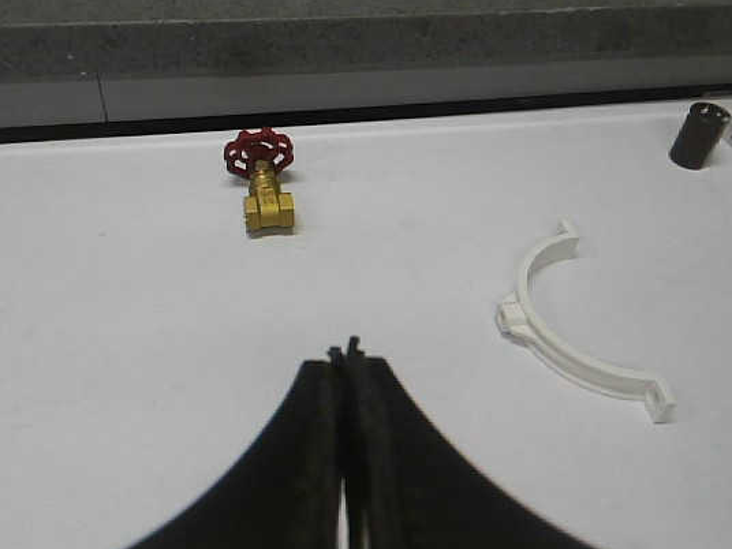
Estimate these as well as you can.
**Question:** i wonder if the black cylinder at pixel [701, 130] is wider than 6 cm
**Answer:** No

